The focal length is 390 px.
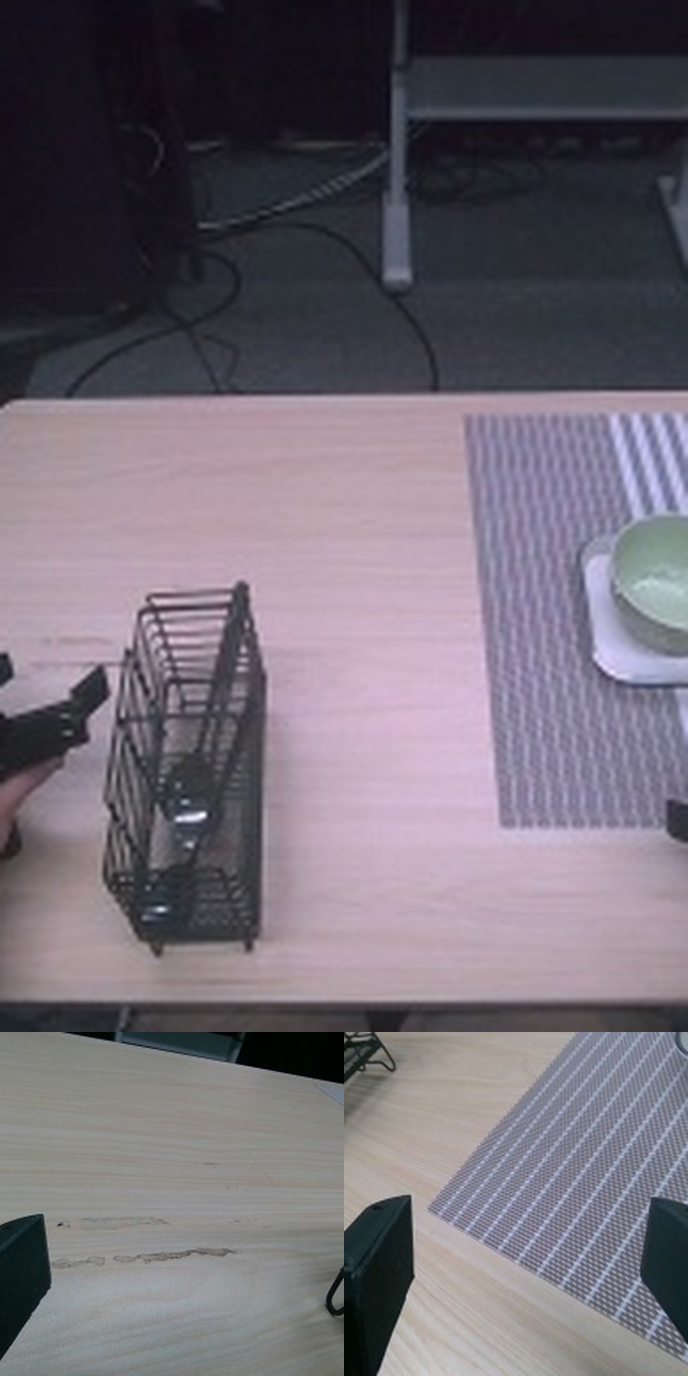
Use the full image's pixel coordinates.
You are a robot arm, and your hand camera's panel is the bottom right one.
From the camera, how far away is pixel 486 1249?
0.619ft

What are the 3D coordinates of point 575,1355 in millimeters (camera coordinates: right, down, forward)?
(21, 55, 142)

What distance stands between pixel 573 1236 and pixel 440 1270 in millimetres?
69

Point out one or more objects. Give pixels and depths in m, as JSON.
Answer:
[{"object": "placemat", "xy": [648, 1131], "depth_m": 0.189}]

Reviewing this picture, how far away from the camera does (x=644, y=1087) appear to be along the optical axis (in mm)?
208

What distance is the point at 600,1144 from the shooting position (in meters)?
0.197

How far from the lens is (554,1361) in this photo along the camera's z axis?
5.67 inches

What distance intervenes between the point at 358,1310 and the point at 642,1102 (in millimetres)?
179

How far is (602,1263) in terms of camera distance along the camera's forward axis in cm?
15.9

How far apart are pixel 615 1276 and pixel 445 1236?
9.3cm

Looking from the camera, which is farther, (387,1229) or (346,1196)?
(346,1196)

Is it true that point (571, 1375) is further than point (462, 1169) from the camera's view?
No

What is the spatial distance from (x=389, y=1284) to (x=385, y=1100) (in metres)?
0.299

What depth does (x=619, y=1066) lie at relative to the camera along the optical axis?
0.228m

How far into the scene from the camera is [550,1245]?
174 mm

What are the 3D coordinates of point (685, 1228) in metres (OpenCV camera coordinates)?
(0.035, 0.005, 0.084)

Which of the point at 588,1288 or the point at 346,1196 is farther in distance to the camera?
the point at 346,1196

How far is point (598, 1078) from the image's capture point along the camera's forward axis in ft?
0.752
